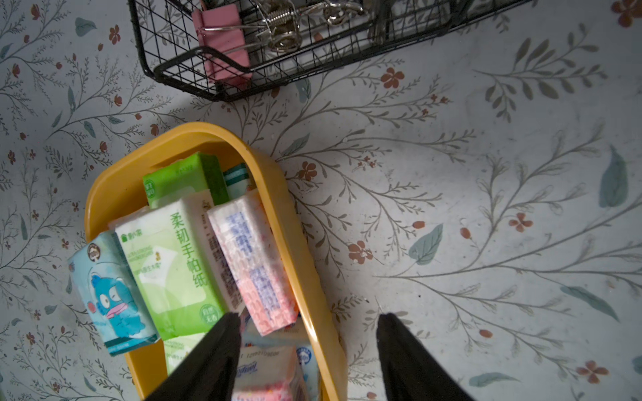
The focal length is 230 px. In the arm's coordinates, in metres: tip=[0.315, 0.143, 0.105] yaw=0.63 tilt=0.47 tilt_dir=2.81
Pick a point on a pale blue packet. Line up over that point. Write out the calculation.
Pale blue packet: pixel (101, 273)
Spot straight below the gripper: (346, 249)
Offset right in the image ~ -0.144 m
Offset up in the image ~ -0.001 m
Image right, in the arm's axes = (cos(yaw), sin(yaw)) = (cos(0.63), sin(0.63)) = (0.808, 0.589)
Image up, in the arm's axes = (-sin(yaw), cos(yaw)) = (-0.589, 0.808)
Move = offset right * image right + offset up * image up = -0.144 * (0.808, 0.589) + (-0.001) * (-0.589, 0.808) = (-0.116, -0.086) m
Goal = tip + move = (0.315, 0.143) + (-0.116, -0.086) = (0.199, 0.057) m
Distance to move = sqrt((-0.116)**2 + (-0.086)**2) = 0.144 m
Lined up before moving (within 0.02 m)? 0.144 >= 0.02, so no
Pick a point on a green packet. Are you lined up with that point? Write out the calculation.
Green packet: pixel (192, 174)
Spot straight below the gripper: (346, 249)
Offset right in the image ~ -0.099 m
Offset up in the image ~ 0.060 m
Image right, in the arm's axes = (cos(yaw), sin(yaw)) = (cos(0.63), sin(0.63)) = (0.808, 0.589)
Image up, in the arm's axes = (-sin(yaw), cos(yaw)) = (-0.589, 0.808)
Move = offset right * image right + offset up * image up = -0.099 * (0.808, 0.589) + 0.060 * (-0.589, 0.808) = (-0.115, -0.010) m
Goal = tip + move = (0.315, 0.143) + (-0.115, -0.010) = (0.200, 0.133) m
Distance to move = sqrt((-0.115)**2 + (-0.010)**2) = 0.115 m
Lined up (within 0.02 m)? 0.115 >= 0.02, so no
